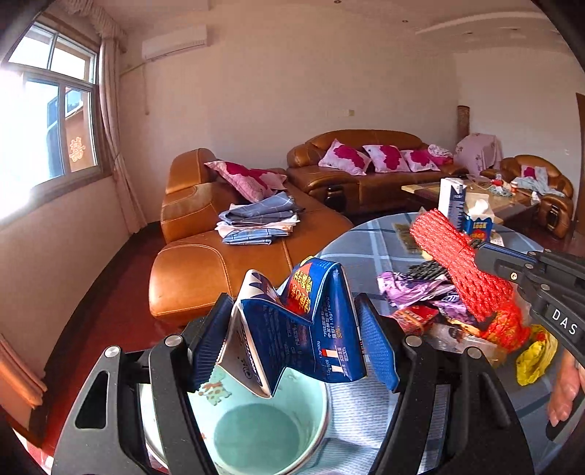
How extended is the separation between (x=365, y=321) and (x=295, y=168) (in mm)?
2401

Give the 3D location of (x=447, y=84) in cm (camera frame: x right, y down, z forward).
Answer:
(288.0, -289.2, 267.9)

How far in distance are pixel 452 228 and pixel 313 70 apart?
9.704 ft

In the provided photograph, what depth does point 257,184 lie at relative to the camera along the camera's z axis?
1.54 m

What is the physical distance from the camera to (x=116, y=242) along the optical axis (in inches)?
69.56

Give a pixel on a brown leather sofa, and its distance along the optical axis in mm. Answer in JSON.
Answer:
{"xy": [205, 270], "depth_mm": 851}

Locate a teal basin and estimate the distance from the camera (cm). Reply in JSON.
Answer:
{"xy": [322, 402], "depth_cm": 18.4}

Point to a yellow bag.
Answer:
(534, 358)

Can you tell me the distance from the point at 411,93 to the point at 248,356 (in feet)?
12.84

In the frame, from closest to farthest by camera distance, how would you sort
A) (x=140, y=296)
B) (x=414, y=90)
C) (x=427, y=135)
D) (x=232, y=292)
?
1. (x=232, y=292)
2. (x=140, y=296)
3. (x=414, y=90)
4. (x=427, y=135)

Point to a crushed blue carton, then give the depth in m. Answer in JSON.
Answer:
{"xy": [293, 336], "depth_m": 0.103}

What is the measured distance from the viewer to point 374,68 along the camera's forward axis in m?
2.36

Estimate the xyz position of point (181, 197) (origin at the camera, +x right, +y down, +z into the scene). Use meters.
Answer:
(-0.630, -0.238, 1.153)

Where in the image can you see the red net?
[450, 249]

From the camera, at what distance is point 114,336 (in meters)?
0.94

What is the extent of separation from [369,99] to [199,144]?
229.1 cm

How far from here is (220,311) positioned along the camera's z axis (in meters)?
0.09

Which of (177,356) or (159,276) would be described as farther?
(159,276)

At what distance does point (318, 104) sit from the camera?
7.978ft

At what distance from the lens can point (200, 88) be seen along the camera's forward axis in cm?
198.1

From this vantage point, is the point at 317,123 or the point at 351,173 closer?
the point at 351,173

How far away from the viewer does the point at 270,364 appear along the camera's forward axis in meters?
0.09
